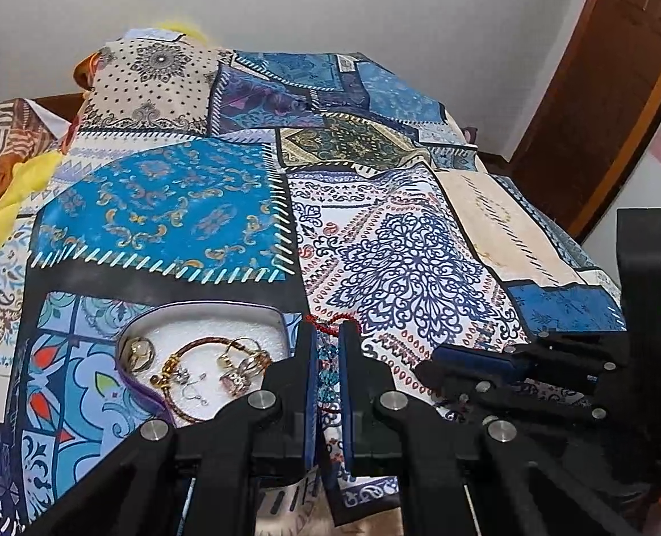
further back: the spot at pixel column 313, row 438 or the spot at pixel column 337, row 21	spot at pixel column 337, row 21
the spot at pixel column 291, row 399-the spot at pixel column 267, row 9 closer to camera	spot at pixel column 291, row 399
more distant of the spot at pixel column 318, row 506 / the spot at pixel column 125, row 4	spot at pixel column 125, row 4
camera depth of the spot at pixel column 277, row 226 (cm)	29.4
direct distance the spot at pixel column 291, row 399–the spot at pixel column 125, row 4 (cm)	151.4
